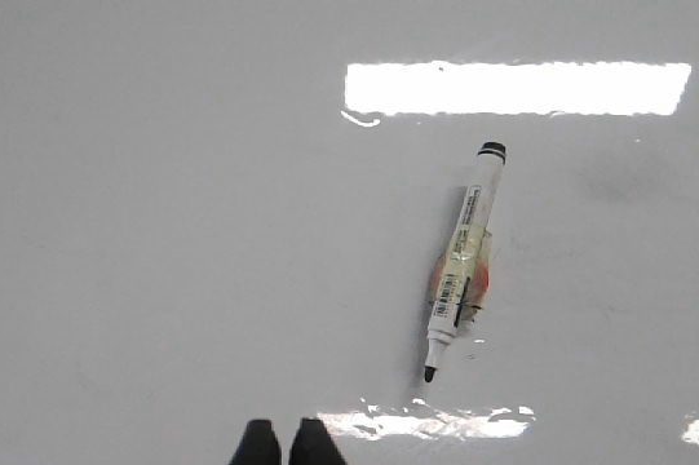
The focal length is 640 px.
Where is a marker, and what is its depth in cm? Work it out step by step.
Position in the image: (468, 238)
Edge pixels: (426, 380), (494, 143)
Span in pixels = √((494 - 426)² + (380 - 143)²) = 247 px
Real span ≈ 13.4 cm
Depth = focal length × real span / span in pixels = 640 × 13.4 / 247 = 34.7 cm
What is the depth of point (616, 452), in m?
0.33
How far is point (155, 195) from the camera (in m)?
0.37
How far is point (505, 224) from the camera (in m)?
0.37
